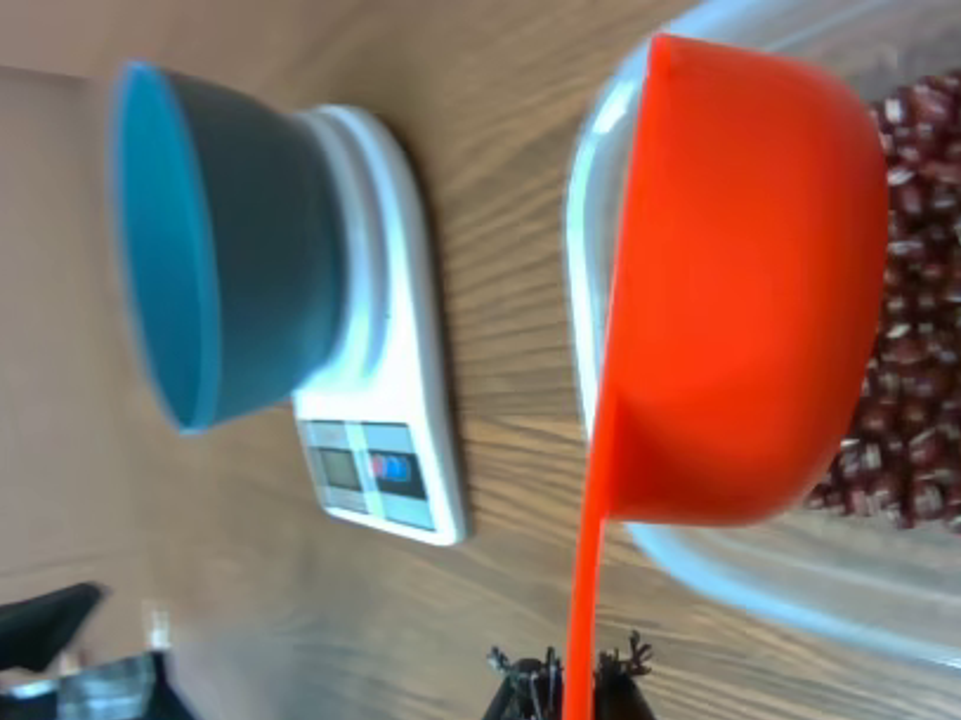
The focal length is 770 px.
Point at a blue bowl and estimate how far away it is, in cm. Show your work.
Location: (225, 211)
Endpoints: (196, 82), (265, 405)
Apparent size = √((265 − 196)² + (405 − 82)²) = 330 px
Physical size ≈ 13.5 cm
Depth = focal length × physical size / apparent size = 770 × 13.5 / 330 = 31.5 cm
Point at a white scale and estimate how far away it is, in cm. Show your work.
Location: (371, 400)
Endpoints: (333, 108), (388, 529)
Apparent size = √((388 − 333)² + (529 − 108)²) = 425 px
Physical size ≈ 21.2 cm
Depth = focal length × physical size / apparent size = 770 × 21.2 / 425 = 38.4 cm
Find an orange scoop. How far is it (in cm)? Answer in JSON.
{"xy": [754, 211], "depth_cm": 9.3}
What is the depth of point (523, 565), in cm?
34.5
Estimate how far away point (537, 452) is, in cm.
32.3
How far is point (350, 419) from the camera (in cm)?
41.0
